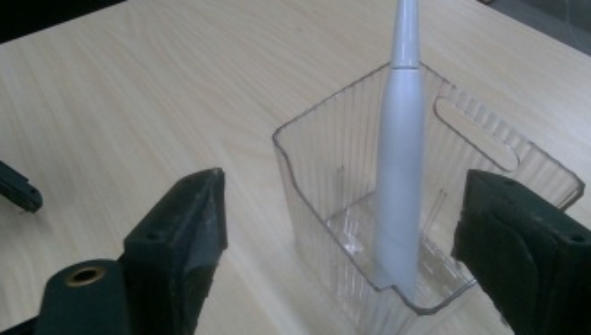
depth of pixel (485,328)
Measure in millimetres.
230 mm
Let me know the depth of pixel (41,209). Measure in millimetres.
299 mm
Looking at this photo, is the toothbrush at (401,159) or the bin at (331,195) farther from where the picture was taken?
the bin
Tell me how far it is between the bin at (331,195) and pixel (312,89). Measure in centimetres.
14.3 cm
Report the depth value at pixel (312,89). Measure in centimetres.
36.9 cm
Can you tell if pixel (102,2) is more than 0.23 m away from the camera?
yes
